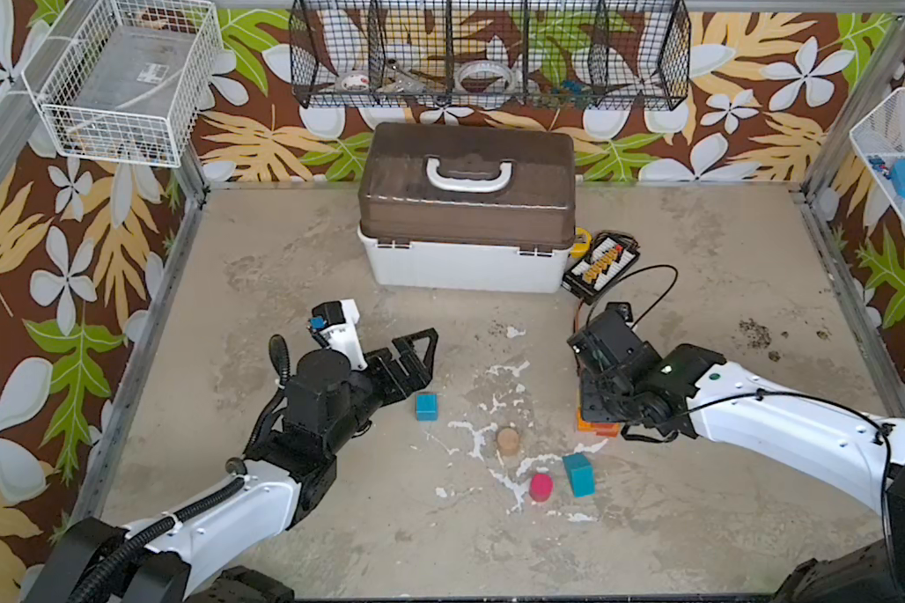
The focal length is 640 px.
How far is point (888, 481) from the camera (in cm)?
45.5
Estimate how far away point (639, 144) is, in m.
1.200
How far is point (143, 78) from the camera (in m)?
0.867
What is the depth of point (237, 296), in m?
1.077
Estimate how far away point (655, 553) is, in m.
0.825
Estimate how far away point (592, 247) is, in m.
1.109
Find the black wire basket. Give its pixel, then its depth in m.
(379, 43), 0.996 m
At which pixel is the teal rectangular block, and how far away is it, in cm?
(580, 473), 87.5 cm
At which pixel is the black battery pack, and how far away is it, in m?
(611, 254), 1.101 m
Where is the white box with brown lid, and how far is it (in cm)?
(440, 206), 91.3 cm
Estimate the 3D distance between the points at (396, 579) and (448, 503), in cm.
11.2
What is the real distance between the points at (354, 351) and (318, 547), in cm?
27.1
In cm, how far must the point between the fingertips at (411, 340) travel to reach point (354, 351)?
10.7
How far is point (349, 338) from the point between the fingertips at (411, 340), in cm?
10.8
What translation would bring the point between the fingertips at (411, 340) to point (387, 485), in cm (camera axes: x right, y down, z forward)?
-3.4, 19.9, 1.4
